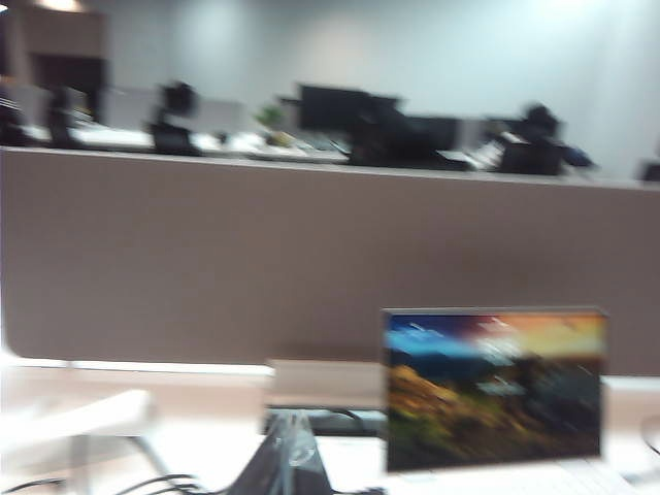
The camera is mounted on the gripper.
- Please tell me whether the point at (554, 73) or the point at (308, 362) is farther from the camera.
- the point at (554, 73)
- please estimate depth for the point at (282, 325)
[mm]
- around 725mm
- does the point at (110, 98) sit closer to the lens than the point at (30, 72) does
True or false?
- true
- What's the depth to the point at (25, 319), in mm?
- around 712mm
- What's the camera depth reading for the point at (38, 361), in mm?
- around 745mm
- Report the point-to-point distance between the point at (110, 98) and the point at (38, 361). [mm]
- around 3940mm
